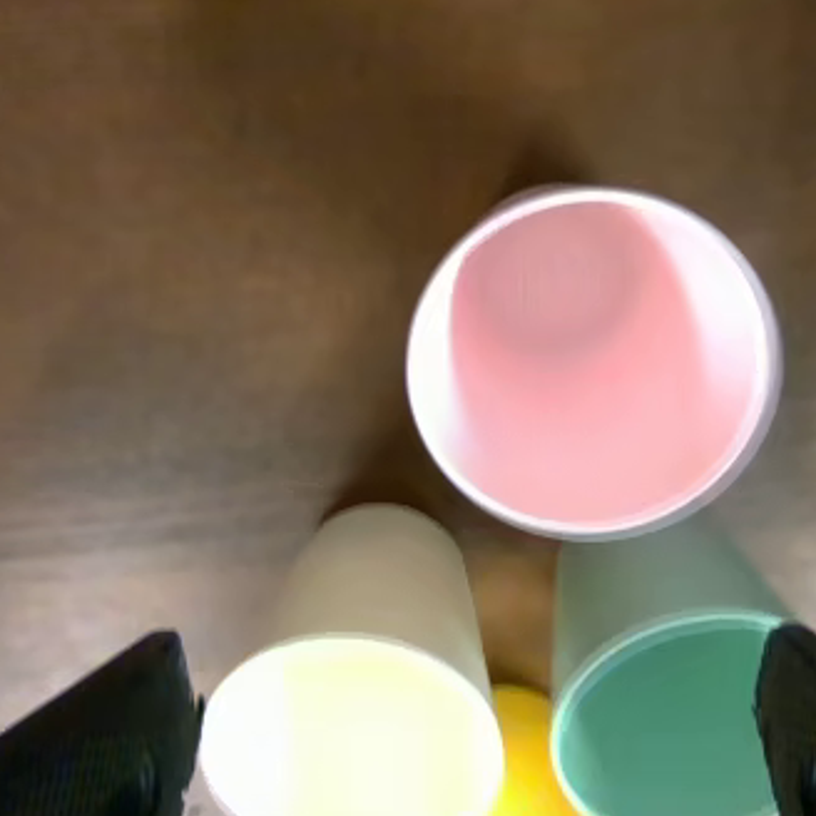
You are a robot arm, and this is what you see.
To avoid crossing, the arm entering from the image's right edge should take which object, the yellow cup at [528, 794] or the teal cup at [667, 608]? the teal cup
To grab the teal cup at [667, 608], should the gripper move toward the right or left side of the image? right
